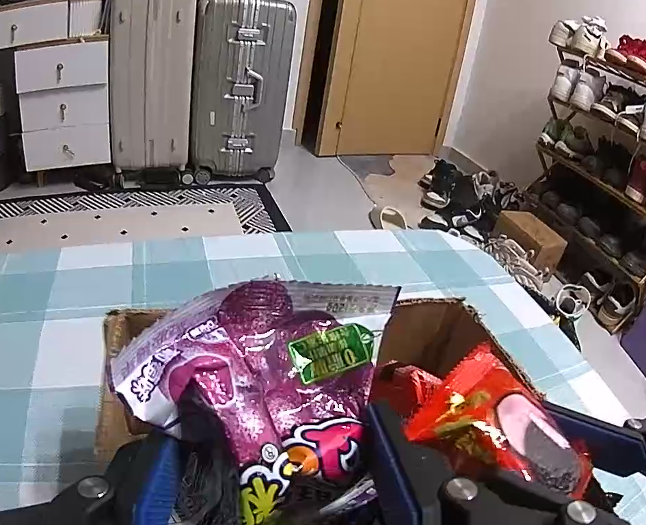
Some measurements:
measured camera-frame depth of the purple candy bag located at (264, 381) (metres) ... 0.10
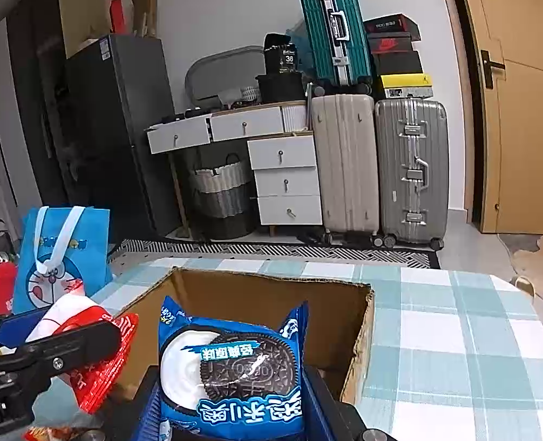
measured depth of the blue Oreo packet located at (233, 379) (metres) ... 0.10
